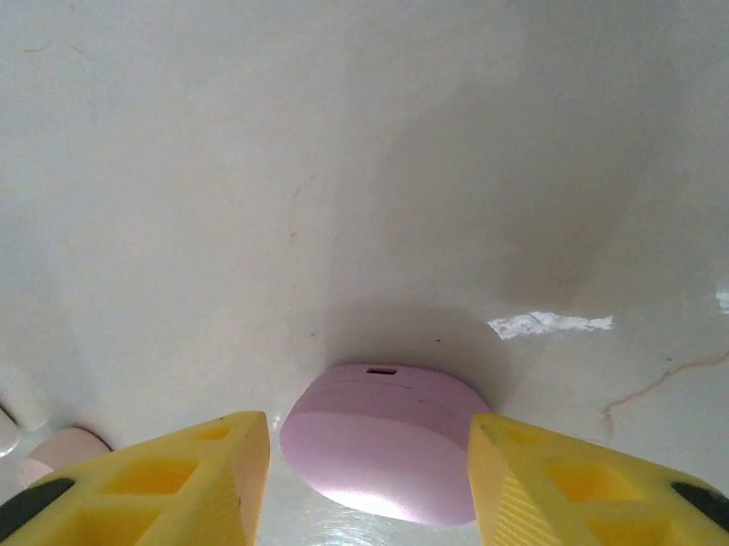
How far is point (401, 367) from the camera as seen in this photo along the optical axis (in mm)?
127

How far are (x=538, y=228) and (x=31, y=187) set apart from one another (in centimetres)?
15.9

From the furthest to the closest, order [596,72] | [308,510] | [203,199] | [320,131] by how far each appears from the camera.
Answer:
[308,510]
[203,199]
[320,131]
[596,72]

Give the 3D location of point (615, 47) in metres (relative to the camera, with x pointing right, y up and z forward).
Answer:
(0.043, 0.038, 0.075)

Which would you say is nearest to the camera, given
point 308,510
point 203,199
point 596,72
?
point 596,72

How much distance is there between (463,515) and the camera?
11.3 centimetres

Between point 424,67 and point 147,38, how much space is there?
68mm

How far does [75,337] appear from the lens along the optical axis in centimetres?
18.8

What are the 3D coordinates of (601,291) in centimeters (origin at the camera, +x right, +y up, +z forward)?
(5.2, -0.4, 9.7)

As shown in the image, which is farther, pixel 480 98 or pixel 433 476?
pixel 433 476

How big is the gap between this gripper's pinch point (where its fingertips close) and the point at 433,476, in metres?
0.028

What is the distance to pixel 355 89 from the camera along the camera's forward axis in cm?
9.4

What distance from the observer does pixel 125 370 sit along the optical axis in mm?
187

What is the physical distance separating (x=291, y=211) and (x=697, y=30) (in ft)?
0.287

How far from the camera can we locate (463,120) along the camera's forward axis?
0.089 metres

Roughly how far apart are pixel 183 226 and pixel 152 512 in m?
0.091

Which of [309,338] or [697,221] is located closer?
[697,221]

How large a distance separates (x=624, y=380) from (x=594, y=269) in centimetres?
3.1

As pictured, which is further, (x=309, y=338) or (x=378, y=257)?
(x=309, y=338)

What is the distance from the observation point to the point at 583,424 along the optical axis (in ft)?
0.380

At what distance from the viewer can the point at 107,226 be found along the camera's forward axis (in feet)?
0.475

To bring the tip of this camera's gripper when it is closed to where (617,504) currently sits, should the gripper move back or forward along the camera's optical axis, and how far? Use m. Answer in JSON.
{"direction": "back", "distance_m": 0.036}

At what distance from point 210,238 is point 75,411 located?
16.1 centimetres

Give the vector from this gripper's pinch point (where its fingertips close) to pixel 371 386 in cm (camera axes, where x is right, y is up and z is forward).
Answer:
(0.1, 0.4, 2.4)

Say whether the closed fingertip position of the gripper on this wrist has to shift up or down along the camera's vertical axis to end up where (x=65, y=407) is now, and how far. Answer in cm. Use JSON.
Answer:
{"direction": "down", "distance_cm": 3.7}

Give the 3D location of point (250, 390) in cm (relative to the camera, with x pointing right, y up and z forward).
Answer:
(-4.0, -4.3, 16.2)

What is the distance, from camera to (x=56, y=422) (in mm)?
243
